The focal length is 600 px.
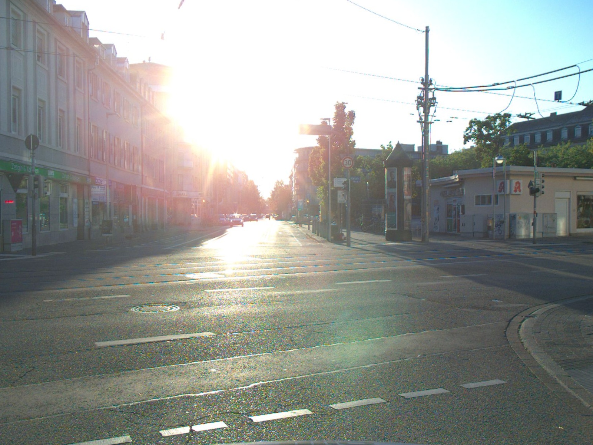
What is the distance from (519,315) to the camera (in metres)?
9.22

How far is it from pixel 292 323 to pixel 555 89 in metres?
17.7

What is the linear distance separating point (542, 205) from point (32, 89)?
2902cm

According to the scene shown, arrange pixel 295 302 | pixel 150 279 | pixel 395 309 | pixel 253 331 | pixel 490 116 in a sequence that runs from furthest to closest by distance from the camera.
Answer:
1. pixel 490 116
2. pixel 150 279
3. pixel 295 302
4. pixel 395 309
5. pixel 253 331

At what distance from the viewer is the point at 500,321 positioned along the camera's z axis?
28.4 ft

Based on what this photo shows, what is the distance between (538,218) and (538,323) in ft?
95.5

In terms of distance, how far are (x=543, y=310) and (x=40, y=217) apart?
26052mm

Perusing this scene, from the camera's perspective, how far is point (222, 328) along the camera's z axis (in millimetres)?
8088

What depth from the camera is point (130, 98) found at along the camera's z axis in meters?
48.8

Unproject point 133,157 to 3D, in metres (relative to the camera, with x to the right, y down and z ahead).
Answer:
(-13.53, -5.13, 49.71)

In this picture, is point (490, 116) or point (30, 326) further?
point (490, 116)

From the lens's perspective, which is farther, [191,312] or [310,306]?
[310,306]

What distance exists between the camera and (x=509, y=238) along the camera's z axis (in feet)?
101

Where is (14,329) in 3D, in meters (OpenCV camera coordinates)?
(-3.68, 1.34, 7.82)

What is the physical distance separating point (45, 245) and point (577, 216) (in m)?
31.2

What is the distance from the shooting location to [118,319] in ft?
28.0

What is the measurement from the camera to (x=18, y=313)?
9142mm

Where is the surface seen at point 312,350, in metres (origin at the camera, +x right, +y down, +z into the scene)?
(0.19, 1.43, 7.02)

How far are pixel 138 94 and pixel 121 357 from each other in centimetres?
4618

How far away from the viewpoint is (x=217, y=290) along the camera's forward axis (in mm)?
11637

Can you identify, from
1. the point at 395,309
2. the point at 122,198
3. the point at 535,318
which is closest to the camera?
the point at 535,318

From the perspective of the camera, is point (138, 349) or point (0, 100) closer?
point (138, 349)

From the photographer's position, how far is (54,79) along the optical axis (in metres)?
31.7
